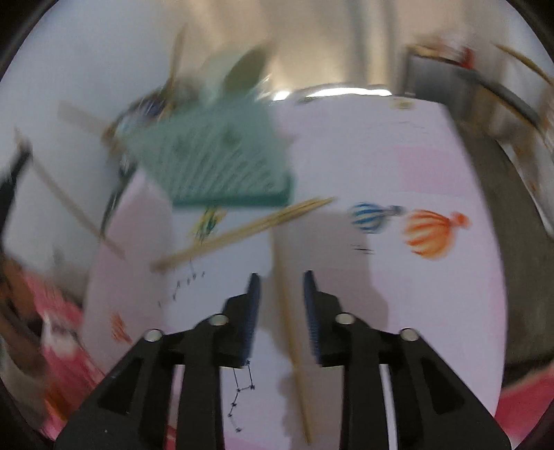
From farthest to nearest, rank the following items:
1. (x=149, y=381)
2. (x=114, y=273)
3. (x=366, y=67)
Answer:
(x=366, y=67) > (x=114, y=273) > (x=149, y=381)

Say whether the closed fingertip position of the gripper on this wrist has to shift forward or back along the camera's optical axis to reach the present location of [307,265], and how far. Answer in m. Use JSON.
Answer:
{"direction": "forward", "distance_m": 0.060}

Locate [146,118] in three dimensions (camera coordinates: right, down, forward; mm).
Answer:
(-822, -660, 969)

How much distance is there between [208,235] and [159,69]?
1.30m

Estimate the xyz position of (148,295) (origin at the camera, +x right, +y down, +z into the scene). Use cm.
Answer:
(-16.1, 8.1, 20.8)

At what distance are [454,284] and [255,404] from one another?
20.5 centimetres

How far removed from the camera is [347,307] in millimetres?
162

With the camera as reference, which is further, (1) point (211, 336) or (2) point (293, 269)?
(2) point (293, 269)

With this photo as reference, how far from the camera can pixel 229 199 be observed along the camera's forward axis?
0.25 meters

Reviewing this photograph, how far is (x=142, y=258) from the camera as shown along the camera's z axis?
0.783 feet

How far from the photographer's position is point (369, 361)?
5.6cm

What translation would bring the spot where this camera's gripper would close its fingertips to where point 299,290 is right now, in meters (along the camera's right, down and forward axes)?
(0.013, 0.018, 0.050)

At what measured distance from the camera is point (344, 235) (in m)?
0.20

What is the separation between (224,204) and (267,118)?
11.7 cm

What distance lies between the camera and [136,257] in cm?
24.3

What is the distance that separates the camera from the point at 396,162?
0.23 metres

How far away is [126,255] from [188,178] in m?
0.15

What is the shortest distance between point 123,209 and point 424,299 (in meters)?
0.45

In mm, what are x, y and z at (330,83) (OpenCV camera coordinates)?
(311, -959, 1163)

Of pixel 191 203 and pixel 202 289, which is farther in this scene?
pixel 191 203

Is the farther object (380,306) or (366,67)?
(366,67)

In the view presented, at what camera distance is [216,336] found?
71 millimetres

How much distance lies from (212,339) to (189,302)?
14.8 cm

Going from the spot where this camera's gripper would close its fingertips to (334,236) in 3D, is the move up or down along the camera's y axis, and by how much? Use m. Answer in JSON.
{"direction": "up", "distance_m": 0.028}

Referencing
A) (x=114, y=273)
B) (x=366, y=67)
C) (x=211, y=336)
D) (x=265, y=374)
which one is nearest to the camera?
(x=211, y=336)

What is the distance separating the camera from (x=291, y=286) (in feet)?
0.60

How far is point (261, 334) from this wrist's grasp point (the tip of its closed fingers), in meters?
0.07
